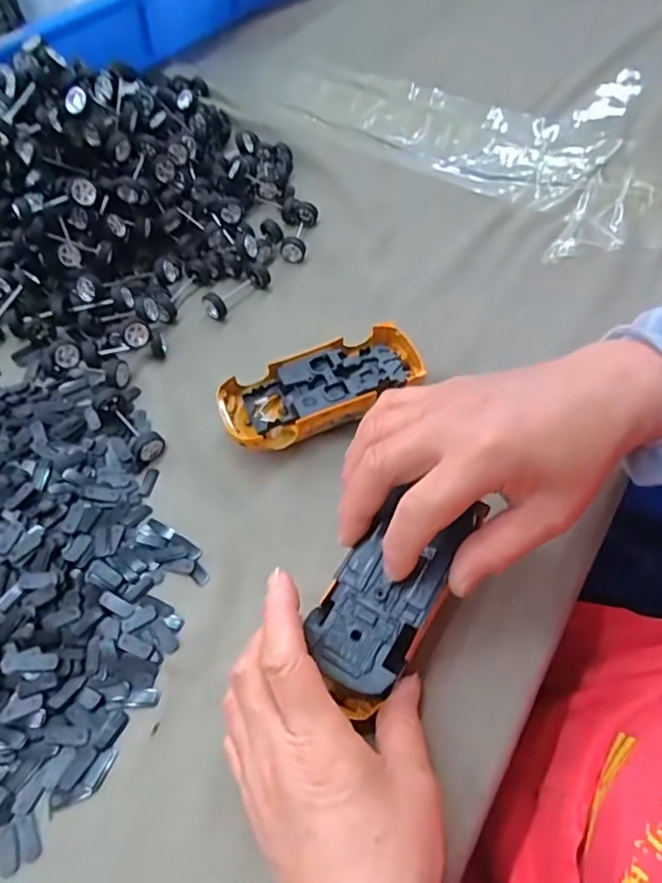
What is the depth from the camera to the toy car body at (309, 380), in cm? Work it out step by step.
Edge pixels: (225, 427), (420, 355)
Actual size across the view ≈ 13.4 cm
Size in the image = √((420 − 225)² + (427 − 355)²) = 208 px
Focal length ≈ 600 px
Distance = focal length × actual size ÷ size in the image = 600 × 13.4 ÷ 208 = 38.7 cm
